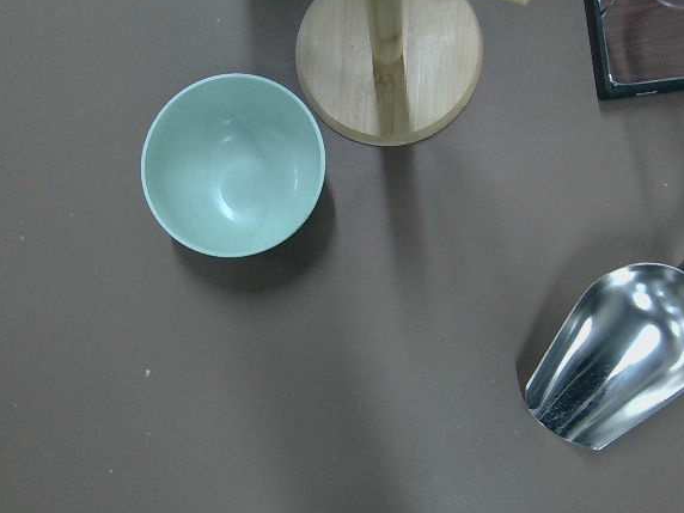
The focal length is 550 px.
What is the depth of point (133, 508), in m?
0.442
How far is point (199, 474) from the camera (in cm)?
44.0
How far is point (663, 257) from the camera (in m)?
0.427
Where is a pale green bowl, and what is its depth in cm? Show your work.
Pixel: (233, 165)
Edge pixels: (141, 165), (324, 165)
Size in the image = 324 - 141 = 183 px
True size: about 13.3 cm
Depth = focal length * true size / size in the image = 550 * 13.3 / 183 = 40.0 cm
